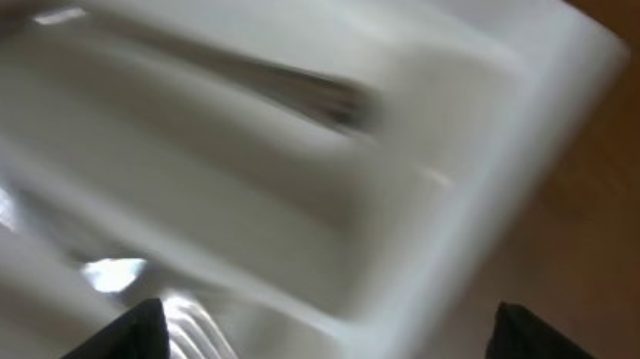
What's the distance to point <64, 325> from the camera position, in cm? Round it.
22 cm
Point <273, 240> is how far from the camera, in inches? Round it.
8 in
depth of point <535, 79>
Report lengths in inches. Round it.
6 in
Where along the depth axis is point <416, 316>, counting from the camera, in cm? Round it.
21 cm
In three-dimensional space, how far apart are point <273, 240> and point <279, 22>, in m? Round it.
0.09 m
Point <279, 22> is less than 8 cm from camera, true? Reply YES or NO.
NO
